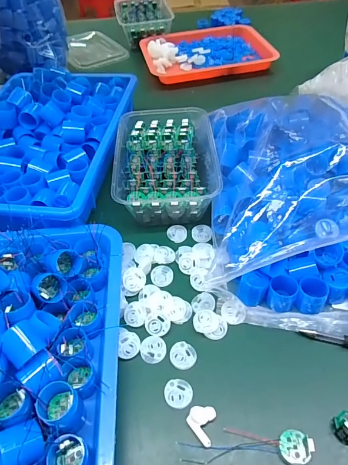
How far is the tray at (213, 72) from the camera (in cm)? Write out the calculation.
Opposite edges: (146, 66), (274, 47)
Physical span ≈ 30.2 cm
Span in pixels = sqrt((274 - 146)^2 + (66 - 47)^2) = 129 px
Focal length ≈ 340 px
Distance = focal length * physical span / span in pixels = 340 * 30.2 / 129 = 79.6 cm
